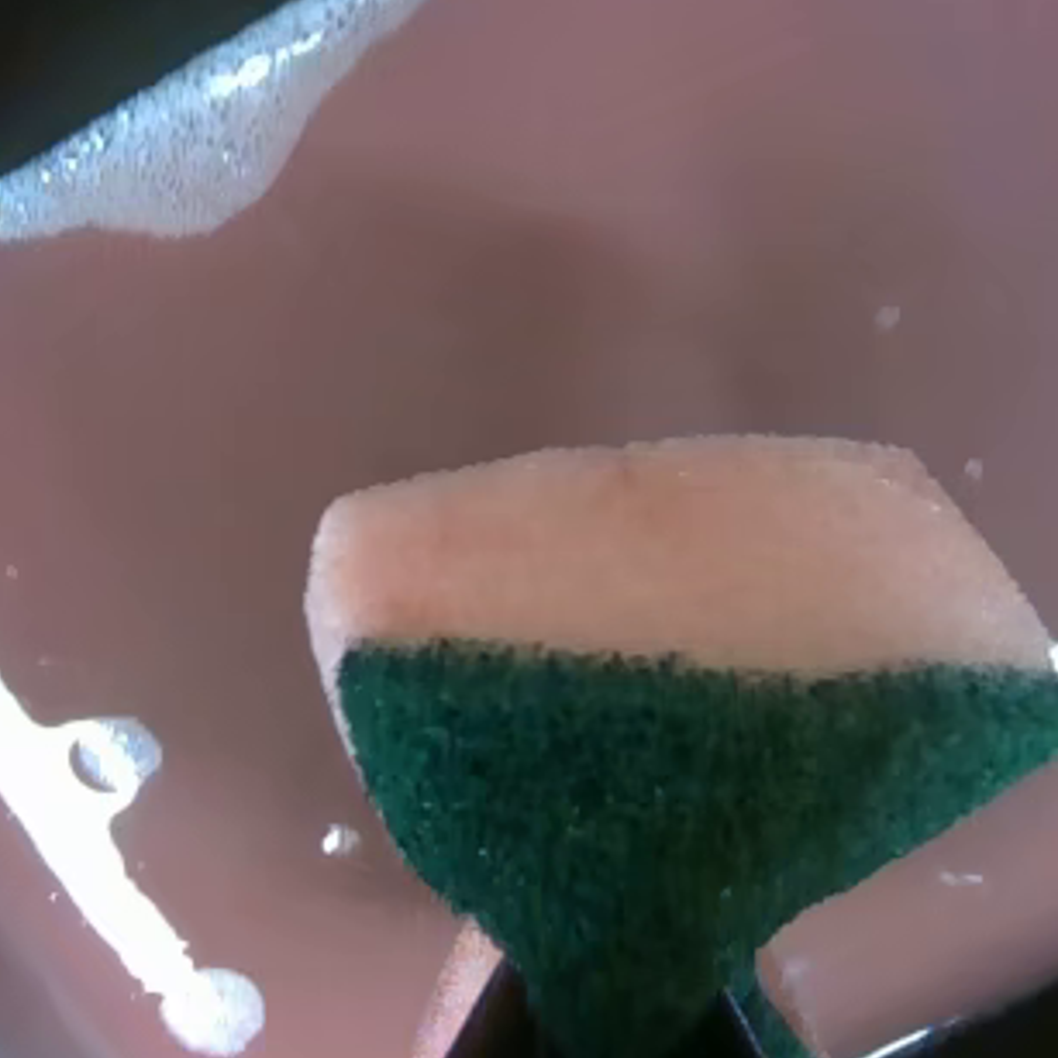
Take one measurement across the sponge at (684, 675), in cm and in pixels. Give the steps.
Actual size ≈ 5.0 cm
Opposite edges: (545, 1028), (778, 439)
Size in the image = √((778 − 545)² + (1028 − 439)²) = 633 px
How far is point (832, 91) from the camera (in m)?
0.139
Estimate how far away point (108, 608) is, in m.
0.152
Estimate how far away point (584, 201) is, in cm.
14.1
